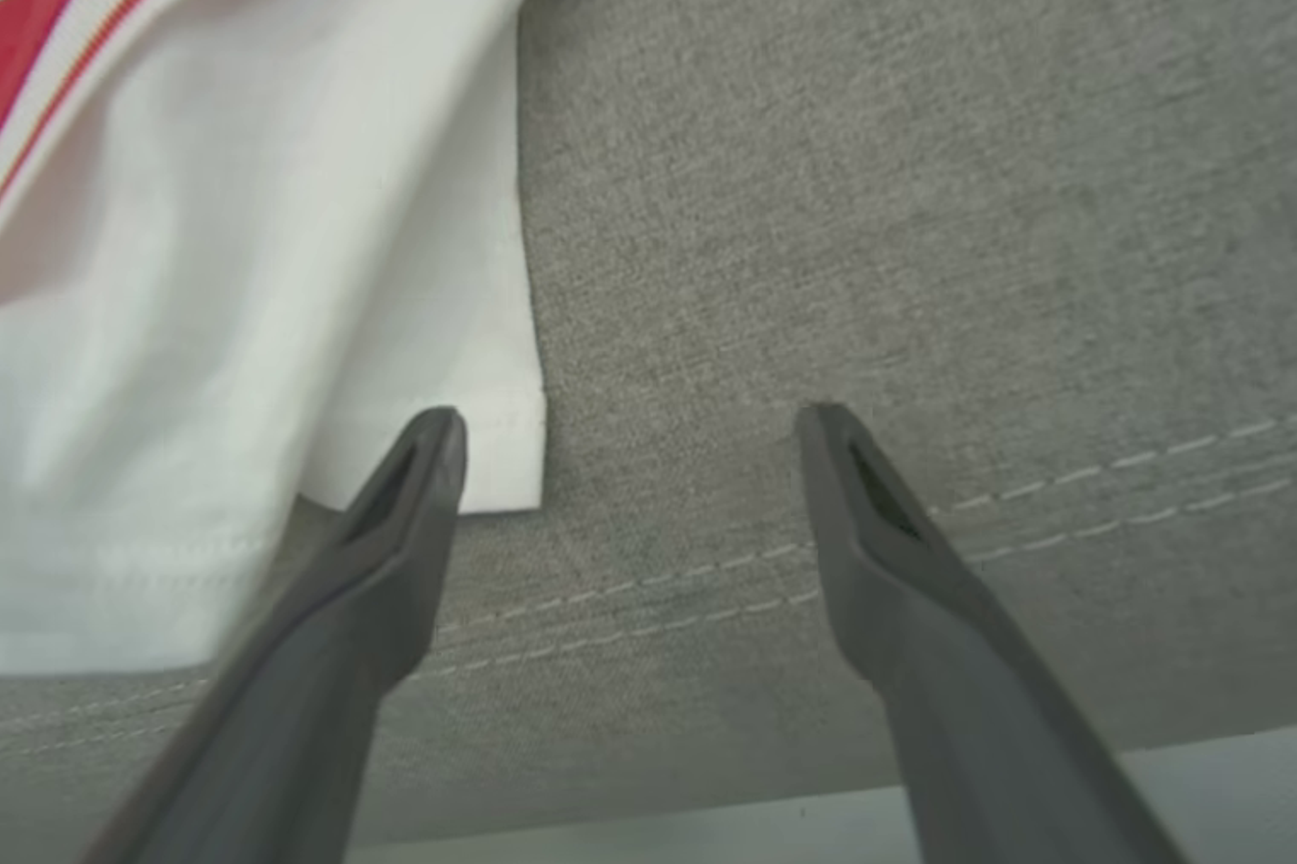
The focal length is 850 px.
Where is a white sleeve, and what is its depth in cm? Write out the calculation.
Location: (247, 278)
Endpoints: (23, 192), (523, 259)
Apparent span = sqrt((523 - 23)**2 + (259 - 192)**2) = 504 px
Real span ~ 7.0 cm
Depth = focal length * real span / apparent span = 850 * 7.0 / 504 = 11.8 cm
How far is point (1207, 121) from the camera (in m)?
0.091
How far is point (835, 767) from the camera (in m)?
0.134
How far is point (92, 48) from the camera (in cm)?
11.1
